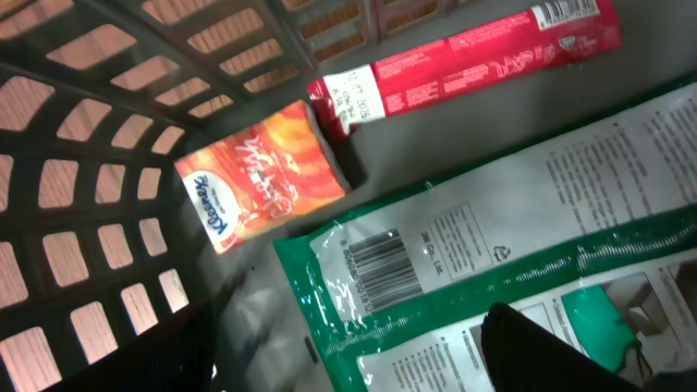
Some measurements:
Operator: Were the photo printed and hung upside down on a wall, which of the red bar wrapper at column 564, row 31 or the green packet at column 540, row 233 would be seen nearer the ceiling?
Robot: the green packet
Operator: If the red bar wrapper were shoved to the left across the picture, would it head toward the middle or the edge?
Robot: the middle
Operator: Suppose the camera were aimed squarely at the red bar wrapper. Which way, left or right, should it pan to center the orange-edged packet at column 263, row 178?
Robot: left
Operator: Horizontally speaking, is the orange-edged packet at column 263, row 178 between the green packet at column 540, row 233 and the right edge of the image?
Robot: no
